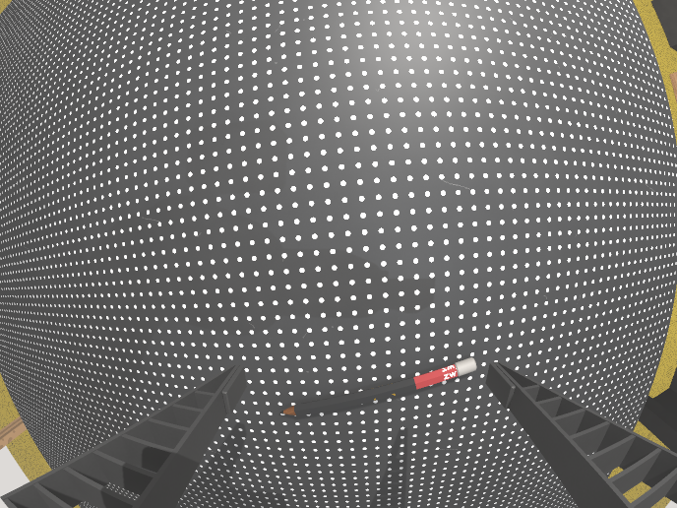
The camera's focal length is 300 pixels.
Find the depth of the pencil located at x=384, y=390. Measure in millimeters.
190 mm
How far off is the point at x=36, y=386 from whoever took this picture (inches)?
9 in
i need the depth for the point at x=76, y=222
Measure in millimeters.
194 mm
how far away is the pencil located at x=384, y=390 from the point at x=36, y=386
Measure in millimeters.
478 mm
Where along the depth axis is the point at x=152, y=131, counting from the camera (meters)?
0.18 m
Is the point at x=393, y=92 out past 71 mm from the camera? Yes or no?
yes
